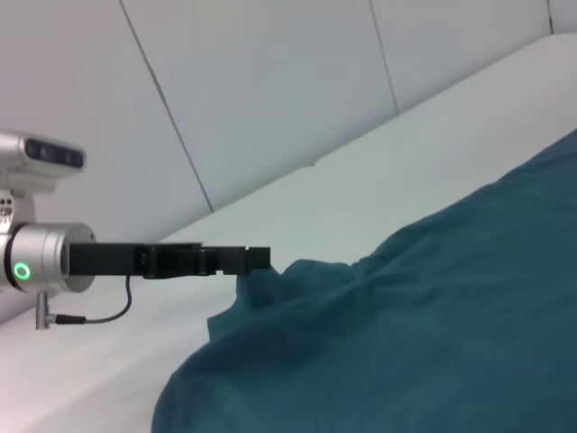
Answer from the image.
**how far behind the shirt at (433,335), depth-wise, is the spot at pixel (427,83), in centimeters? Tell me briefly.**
59.6 centimeters farther.

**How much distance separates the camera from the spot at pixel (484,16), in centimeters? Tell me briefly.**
The depth is 102.5 centimeters.

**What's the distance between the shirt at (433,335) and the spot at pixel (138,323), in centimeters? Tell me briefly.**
My estimate is 34.5 centimeters.

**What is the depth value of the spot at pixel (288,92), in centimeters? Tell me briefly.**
89.4 centimeters, roughly.

